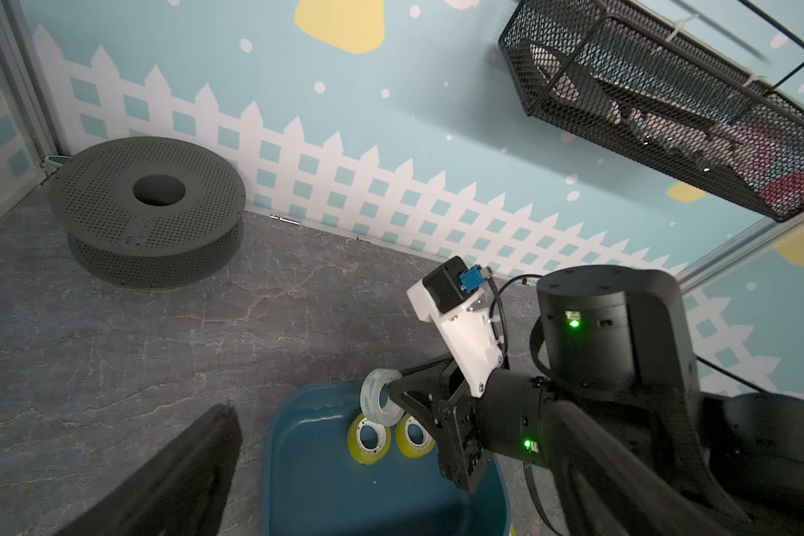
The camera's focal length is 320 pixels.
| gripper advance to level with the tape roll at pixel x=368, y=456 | 15.3 centimeters |
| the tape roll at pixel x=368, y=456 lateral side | Left |
